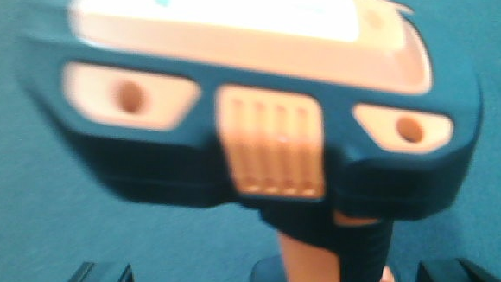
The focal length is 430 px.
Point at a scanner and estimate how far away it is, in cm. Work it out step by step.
Position in the image: (279, 110)
Endpoints: (50, 120), (458, 188)
Apparent size = √((458 − 50)² + (188 − 120)²) = 414 px
Actual size ≈ 8.0 cm
Distance = focal length × actual size ÷ apparent size = 430 × 8.0 ÷ 414 = 8.3 cm
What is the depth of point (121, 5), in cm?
8.7
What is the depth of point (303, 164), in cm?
8.8
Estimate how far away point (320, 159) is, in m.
0.086
